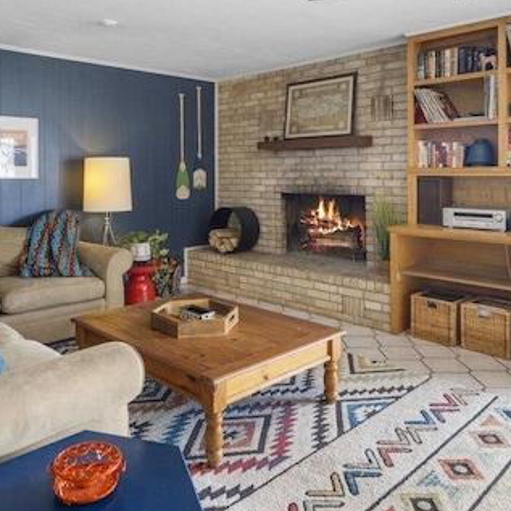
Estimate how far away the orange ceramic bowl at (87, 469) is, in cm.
125.0
